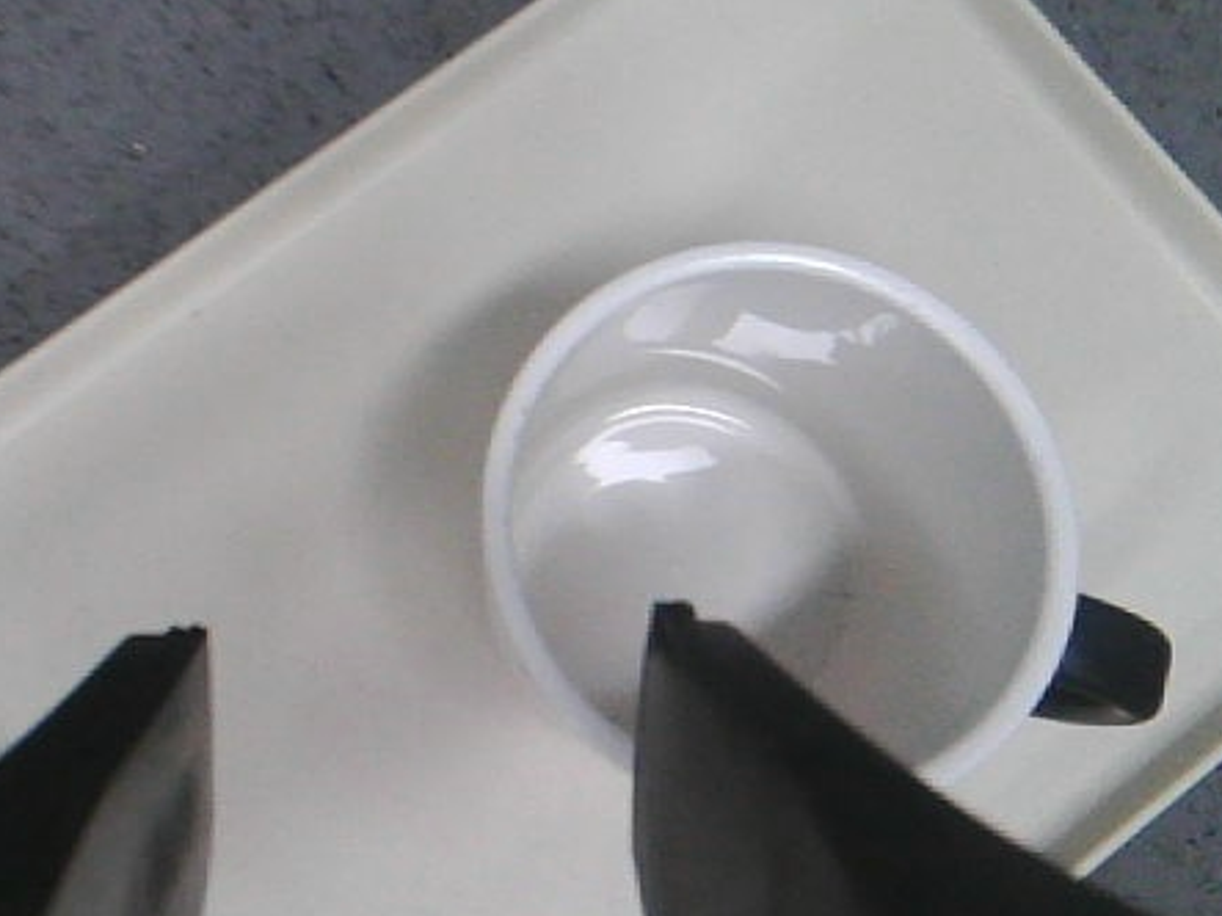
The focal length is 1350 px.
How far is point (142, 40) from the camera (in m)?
0.330
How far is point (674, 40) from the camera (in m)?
0.329
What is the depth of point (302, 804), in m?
0.292
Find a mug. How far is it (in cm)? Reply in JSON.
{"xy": [765, 434], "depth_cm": 31.0}
